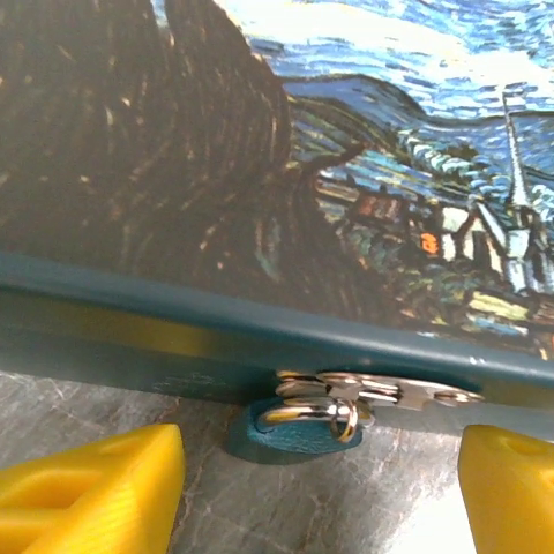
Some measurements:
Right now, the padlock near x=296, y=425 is 1.7 cm from the gripper tips.
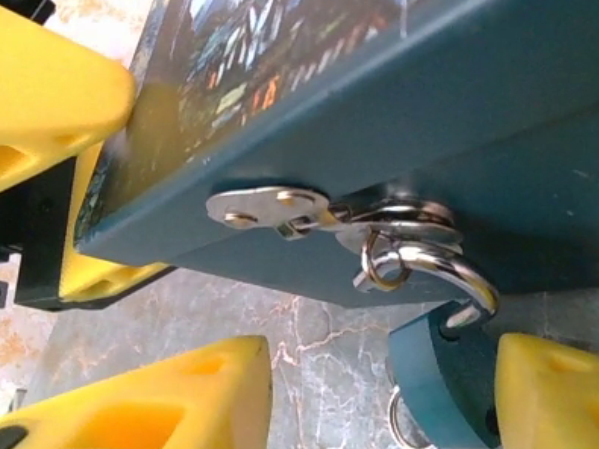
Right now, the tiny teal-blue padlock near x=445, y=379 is 2.3 cm from the gripper tips.
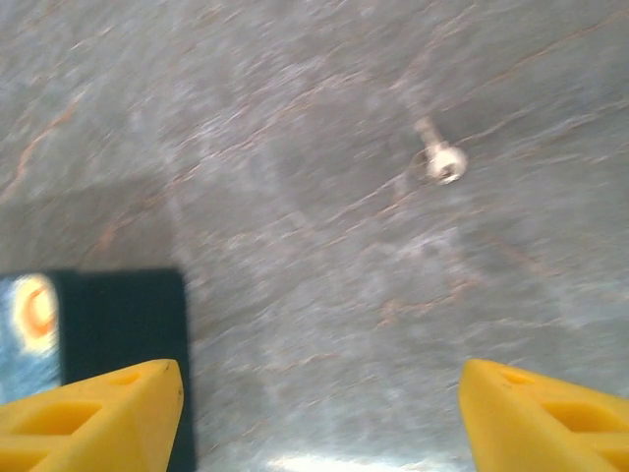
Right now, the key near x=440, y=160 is 11.3 cm from the gripper tips.
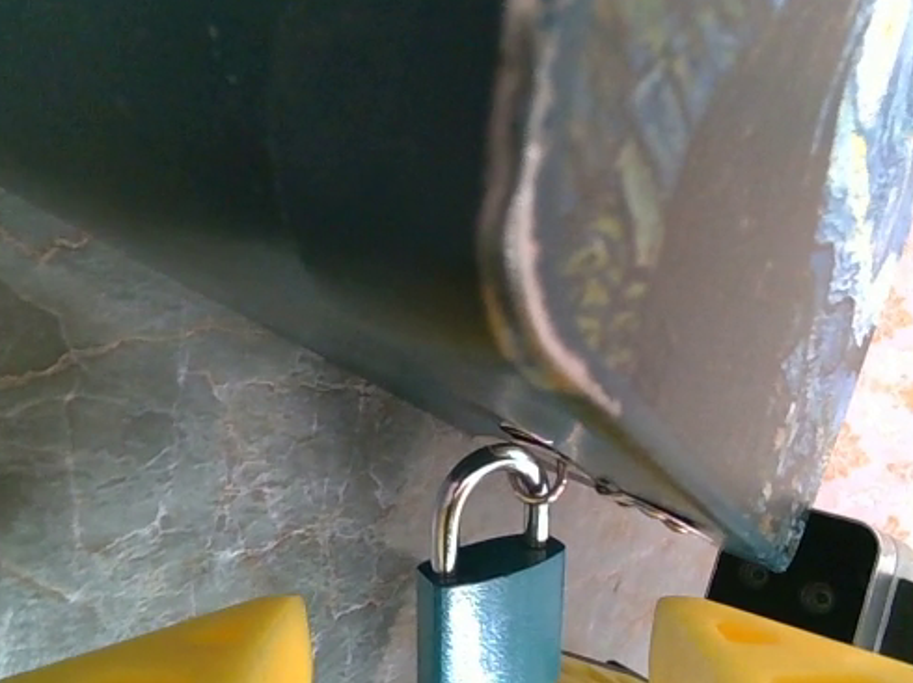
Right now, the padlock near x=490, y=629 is 1.5 cm from the gripper tips.
